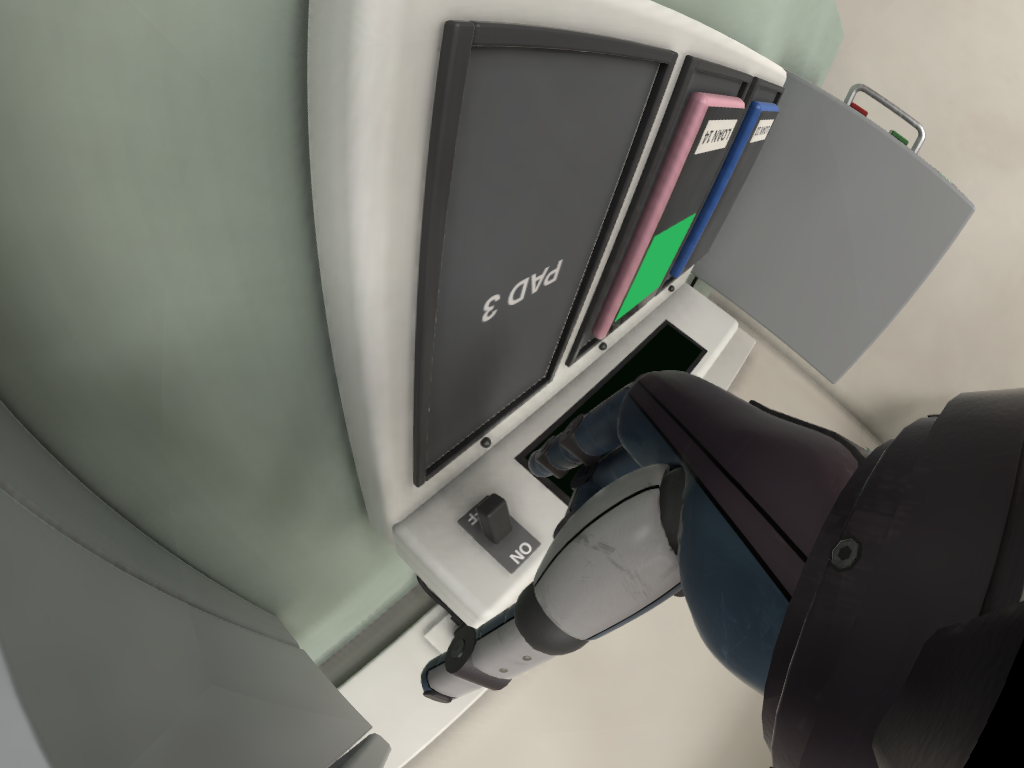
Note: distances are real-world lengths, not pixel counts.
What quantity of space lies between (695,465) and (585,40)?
97 millimetres

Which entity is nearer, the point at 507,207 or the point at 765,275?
the point at 507,207

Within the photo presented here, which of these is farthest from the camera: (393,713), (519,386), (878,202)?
(393,713)

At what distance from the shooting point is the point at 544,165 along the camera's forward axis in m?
0.115

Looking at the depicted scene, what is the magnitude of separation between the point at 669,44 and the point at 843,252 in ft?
1.237

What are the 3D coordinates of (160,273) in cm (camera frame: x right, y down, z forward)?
(-8.0, -2.5, 7.7)

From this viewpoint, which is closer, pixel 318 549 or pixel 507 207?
pixel 507 207

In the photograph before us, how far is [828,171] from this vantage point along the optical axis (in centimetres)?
32.5

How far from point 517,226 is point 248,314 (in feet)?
0.267

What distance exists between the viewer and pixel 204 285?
0.292 feet

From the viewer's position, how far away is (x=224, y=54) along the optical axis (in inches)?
2.23

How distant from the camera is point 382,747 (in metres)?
0.186

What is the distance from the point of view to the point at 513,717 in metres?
0.451

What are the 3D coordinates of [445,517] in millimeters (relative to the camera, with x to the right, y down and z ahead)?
(-35, 71, 226)

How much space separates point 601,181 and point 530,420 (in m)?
0.162

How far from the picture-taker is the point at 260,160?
80mm

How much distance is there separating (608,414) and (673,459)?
50 millimetres

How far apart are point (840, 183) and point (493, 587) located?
461 mm

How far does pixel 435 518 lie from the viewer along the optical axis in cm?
22.5

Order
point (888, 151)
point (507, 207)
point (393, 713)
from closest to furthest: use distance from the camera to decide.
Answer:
1. point (507, 207)
2. point (888, 151)
3. point (393, 713)

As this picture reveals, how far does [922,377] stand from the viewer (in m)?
0.749

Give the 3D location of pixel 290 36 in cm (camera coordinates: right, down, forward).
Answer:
(-4.6, -7.2, 6.4)

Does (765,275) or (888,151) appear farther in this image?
(765,275)
